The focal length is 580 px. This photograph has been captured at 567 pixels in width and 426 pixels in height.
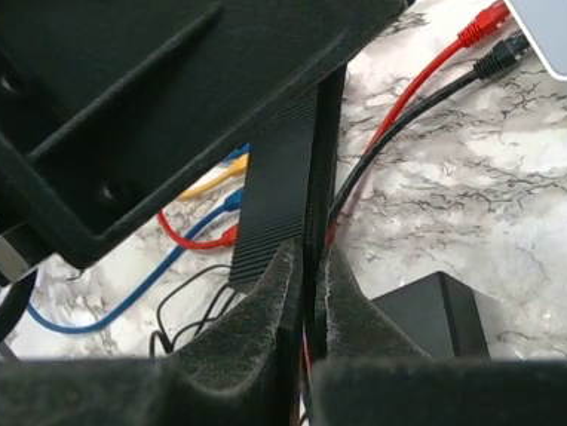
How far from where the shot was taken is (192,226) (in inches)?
19.75

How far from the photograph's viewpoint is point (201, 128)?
0.407 feet

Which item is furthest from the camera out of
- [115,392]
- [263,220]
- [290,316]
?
[263,220]

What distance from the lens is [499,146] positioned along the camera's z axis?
0.992 ft

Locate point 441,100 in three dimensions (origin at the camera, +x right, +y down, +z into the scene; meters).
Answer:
(0.092, -0.066, 0.330)

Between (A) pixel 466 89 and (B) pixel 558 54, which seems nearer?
(B) pixel 558 54

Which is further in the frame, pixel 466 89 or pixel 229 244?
pixel 229 244

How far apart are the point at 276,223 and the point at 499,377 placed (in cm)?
34.4

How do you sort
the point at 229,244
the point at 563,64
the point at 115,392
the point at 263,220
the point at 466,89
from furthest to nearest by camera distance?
the point at 229,244 > the point at 263,220 > the point at 466,89 > the point at 563,64 > the point at 115,392

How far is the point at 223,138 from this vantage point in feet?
0.399

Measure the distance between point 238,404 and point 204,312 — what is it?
38.8cm

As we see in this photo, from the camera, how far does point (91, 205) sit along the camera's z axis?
0.126 m

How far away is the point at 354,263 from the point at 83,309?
34.4cm

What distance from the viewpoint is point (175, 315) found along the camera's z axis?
0.470 meters

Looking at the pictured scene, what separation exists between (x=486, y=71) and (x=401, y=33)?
0.100 metres

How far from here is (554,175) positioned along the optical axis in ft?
0.893

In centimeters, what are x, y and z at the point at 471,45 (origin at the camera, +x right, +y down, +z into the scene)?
(11.1, -9.9, 33.1)

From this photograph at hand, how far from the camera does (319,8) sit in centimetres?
11.1

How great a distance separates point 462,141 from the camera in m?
0.322

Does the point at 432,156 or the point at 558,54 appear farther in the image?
the point at 432,156

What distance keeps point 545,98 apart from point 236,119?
0.749ft

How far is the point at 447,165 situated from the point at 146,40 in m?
0.237

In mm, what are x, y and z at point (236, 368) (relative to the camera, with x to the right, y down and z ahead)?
(-6, 20, 76)
